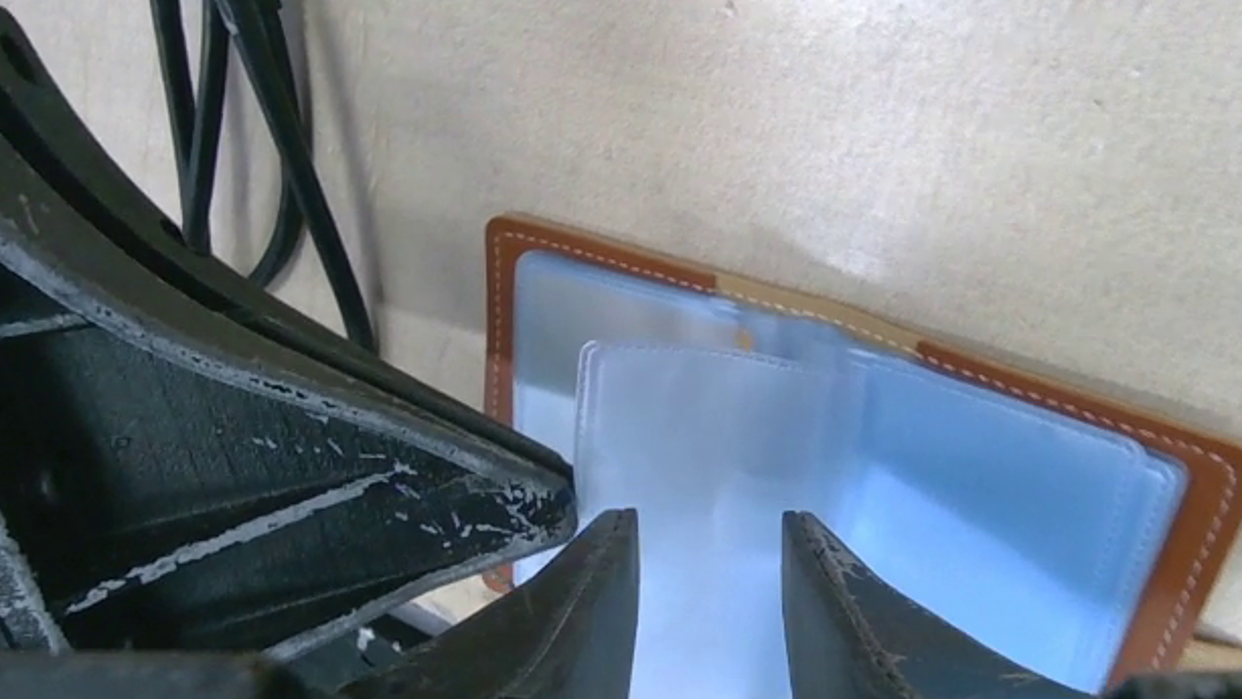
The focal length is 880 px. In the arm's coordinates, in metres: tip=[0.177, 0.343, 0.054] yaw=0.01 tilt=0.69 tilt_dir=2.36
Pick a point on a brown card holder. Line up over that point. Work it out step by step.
Brown card holder: at (1222, 464)
Going straight down, the gripper lands at: (775, 481)
Gap right in the picture ≈ 0.074 m
Gap up in the picture ≈ 0.014 m
Picture right, in the arm's axes = (cos(yaw), sin(yaw)) = (cos(0.01), sin(0.01)) = (1.000, 0.010)
Picture up, in the arm's axes = (-sin(yaw), cos(yaw)) = (-0.010, 1.000)
Move = gap right × picture right + gap up × picture up = 0.074 × (1.000, 0.010) + 0.014 × (-0.010, 1.000) = (0.074, 0.015) m
New position = tip + move = (0.177, 0.343) + (0.074, 0.015) = (0.251, 0.358) m
Distance to move = √(0.074² + 0.015²) = 0.076 m
Lined up before the move (within 0.02 m)? 0.076 ≥ 0.02, so no
